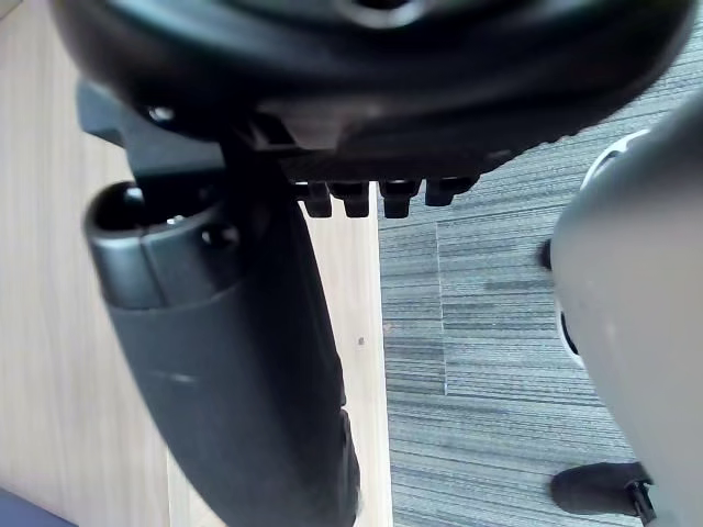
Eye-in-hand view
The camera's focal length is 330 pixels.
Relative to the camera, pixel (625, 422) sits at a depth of 5.9 inches.
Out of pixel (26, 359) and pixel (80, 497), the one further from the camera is pixel (26, 359).
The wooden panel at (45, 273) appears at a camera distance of 12.5 inches.
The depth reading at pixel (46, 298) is 12.5 inches.
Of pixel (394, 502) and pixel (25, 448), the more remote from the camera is pixel (394, 502).
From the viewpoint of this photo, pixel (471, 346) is 23.2 inches away.
